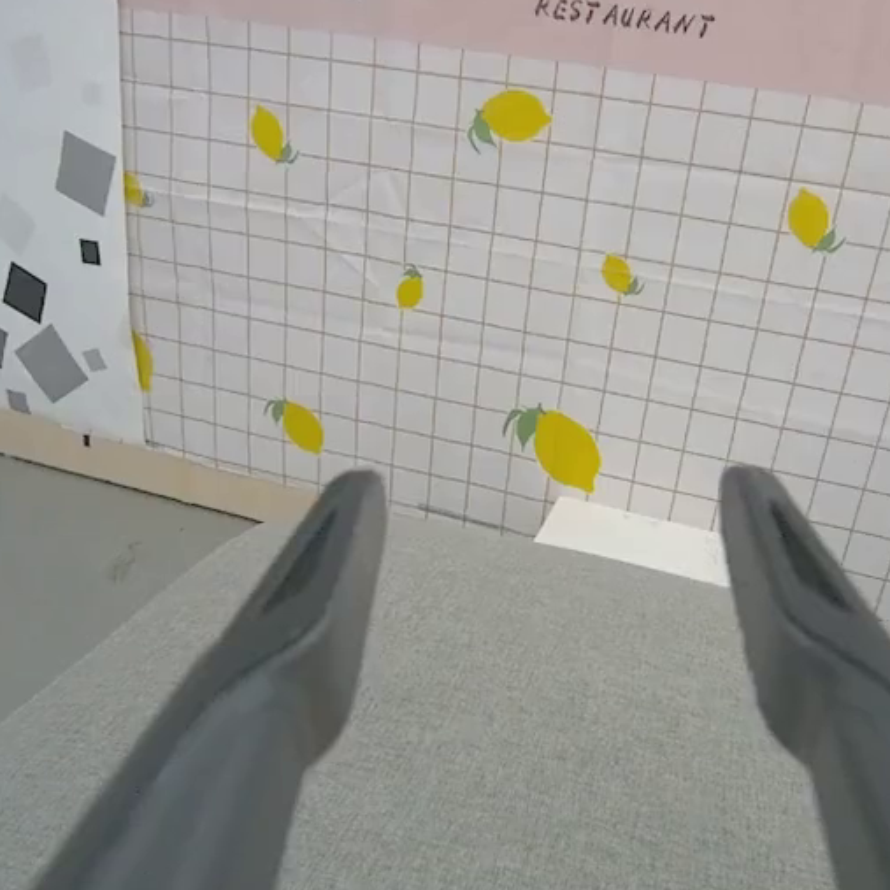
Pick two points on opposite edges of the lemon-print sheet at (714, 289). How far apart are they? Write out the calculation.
Actual span ≈ 45.2 cm
Endpoints: (674, 519), (750, 90)
Span in the image = sqrt((750 - 674)^2 + (519 - 90)^2) = 436 px
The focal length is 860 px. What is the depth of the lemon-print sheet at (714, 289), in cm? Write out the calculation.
Depth = focal length * actual span / span in the image = 860 * 45.2 / 436 = 89.2 cm
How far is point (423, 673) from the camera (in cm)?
36.3
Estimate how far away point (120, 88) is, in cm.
91.6
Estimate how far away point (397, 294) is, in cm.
94.7
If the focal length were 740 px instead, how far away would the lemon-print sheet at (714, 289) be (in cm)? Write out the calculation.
Depth = focal length * actual span / span in the image = 740 * 45.2 / 436 = 76.7 cm
